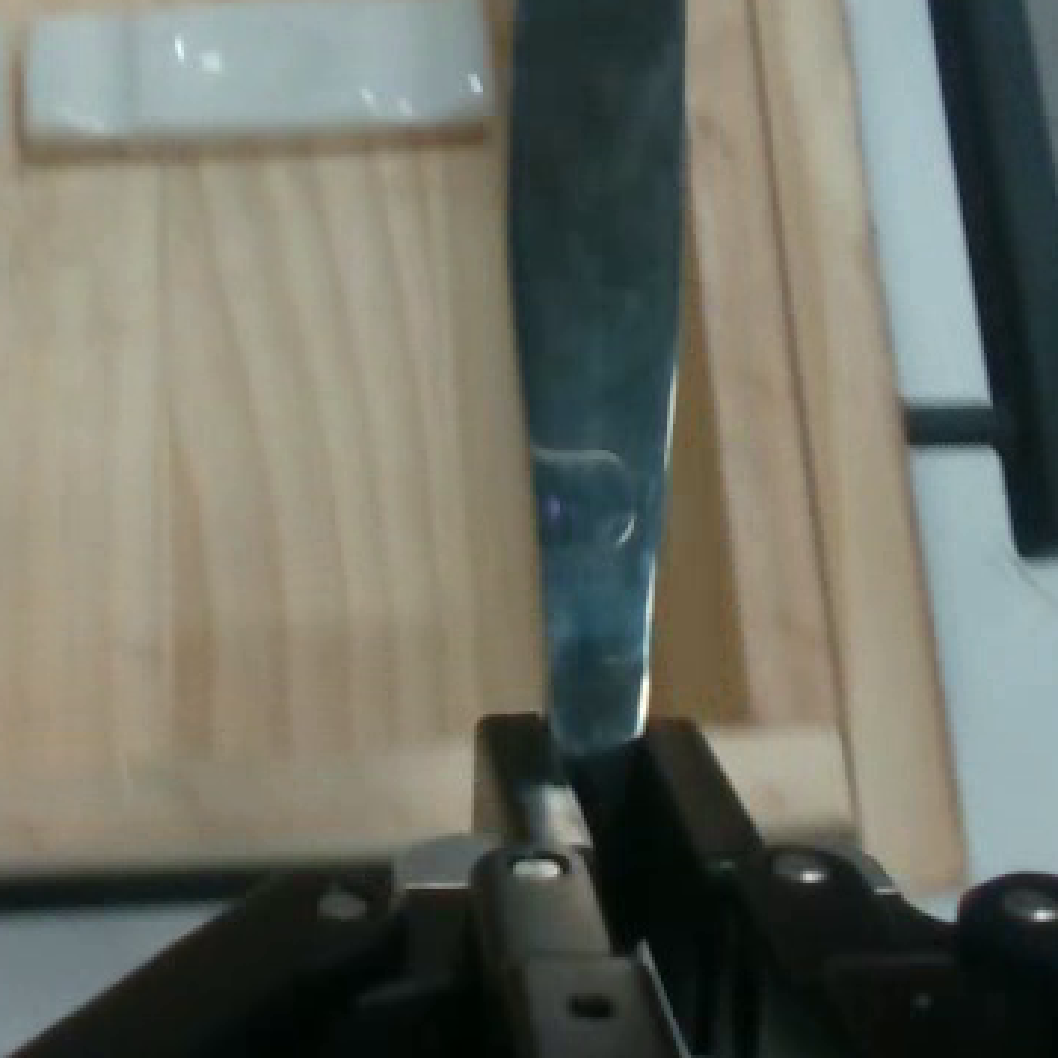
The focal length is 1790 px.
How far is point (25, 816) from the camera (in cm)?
29.8
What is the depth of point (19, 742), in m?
0.401
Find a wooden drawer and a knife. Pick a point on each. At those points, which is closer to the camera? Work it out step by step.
Wooden drawer: pixel (152, 481), depth ≈ 41.8 cm
Knife: pixel (600, 87), depth ≈ 17.4 cm
Compare the depths: 17.4 < 41.8
Closer: knife
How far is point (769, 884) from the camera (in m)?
0.137
